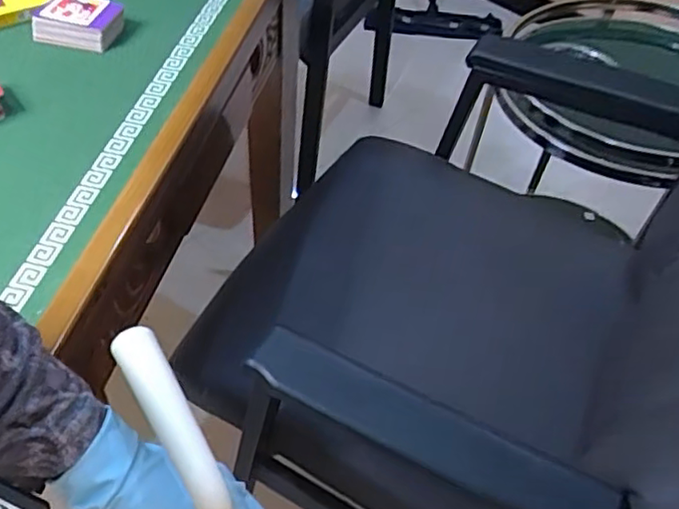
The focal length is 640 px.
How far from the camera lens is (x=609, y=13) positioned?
1.233 m

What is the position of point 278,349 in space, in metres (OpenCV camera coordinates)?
(-0.052, 0.080, 0.531)

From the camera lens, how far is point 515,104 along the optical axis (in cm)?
107.6

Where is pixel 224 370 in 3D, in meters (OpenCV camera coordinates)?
(-0.144, 0.144, 0.776)

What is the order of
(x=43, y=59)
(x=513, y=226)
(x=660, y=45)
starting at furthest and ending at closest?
(x=660, y=45) → (x=513, y=226) → (x=43, y=59)

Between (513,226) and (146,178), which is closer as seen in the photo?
(146,178)

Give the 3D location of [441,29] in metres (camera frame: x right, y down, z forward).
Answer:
(0.318, -0.718, 2.197)

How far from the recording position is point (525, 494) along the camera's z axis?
0.475 metres

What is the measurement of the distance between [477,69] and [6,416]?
28.41 inches

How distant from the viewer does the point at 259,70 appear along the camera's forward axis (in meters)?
0.911

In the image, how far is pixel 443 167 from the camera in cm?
100.8

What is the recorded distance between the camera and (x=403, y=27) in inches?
87.83

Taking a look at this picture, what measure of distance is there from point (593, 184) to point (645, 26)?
0.524m

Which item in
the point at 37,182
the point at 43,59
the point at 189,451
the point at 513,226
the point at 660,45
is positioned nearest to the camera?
the point at 189,451

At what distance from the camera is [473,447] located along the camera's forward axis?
1.622 feet

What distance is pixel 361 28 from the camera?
214.9cm

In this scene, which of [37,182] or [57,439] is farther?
[37,182]

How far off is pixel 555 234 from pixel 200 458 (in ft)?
2.350

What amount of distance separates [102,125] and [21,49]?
6.91 inches

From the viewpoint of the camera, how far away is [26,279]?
0.472 meters

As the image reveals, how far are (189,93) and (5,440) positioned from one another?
407 mm

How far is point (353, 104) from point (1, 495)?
5.870 ft

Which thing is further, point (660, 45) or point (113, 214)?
point (660, 45)
